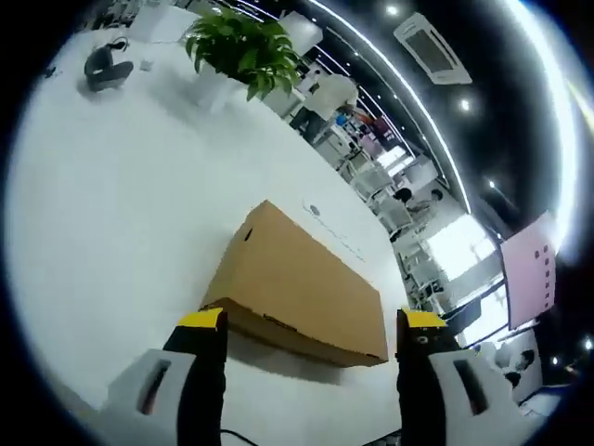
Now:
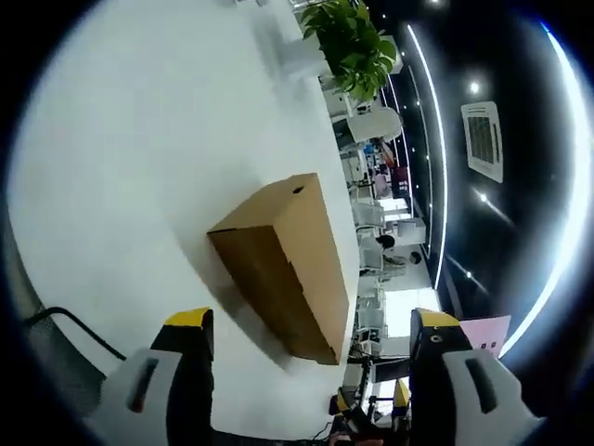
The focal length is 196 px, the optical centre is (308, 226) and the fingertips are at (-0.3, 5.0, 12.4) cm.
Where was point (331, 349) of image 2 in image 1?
[370, 355]
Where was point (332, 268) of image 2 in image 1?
[337, 272]
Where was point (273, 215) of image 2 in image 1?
[230, 278]
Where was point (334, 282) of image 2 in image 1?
[347, 285]
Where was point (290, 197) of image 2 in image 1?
[243, 247]
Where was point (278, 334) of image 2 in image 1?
[317, 359]
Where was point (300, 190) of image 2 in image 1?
[249, 234]
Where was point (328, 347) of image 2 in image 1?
[364, 355]
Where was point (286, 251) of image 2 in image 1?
[255, 309]
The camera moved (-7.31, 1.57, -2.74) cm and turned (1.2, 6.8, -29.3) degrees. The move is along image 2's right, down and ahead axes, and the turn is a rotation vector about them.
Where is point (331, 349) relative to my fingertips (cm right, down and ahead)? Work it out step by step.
Match in image 1: (370, 355)
Lens distortion: too large to triangulate
Depth ≈ 25.8 cm
Right of the camera ≈ 3.6 cm
Down from the camera ≈ 19.0 cm
Offset = (right, down, depth) − fingertips = (3.6, 19.0, 25.8) − (-0.3, 5.0, 12.4) = (3.9, 14.0, 13.4) cm
Between the fingers? no
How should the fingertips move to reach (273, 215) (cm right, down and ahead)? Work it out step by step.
Match in image 1: (230, 278)
Lens distortion: too large to triangulate
Depth ≈ 17.8 cm
Right of the camera = (x − centre x) × depth ÷ focal length = (273 − 308) × 17.8 ÷ 196 = -3.2 cm
Down from the camera = (y − centre y) × depth ÷ focal length = (215 − 226) × 17.8 ÷ 196 = -1.0 cm
Offset = (right, down, depth) − fingertips = (-3.2, -1.0, 17.8) − (-0.3, 5.0, 12.4) = (-2.9, -6.0, 5.4) cm
Between the fingers? no
